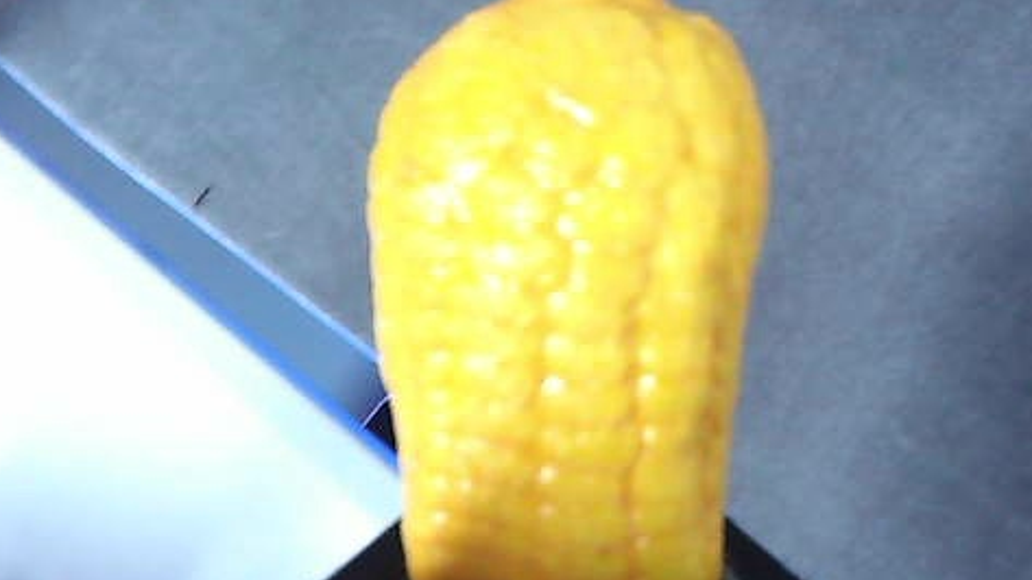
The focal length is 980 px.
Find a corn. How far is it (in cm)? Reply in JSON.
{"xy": [570, 369], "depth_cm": 9.1}
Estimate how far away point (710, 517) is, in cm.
10.2
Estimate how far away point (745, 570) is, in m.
0.11
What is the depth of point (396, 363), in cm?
9.7
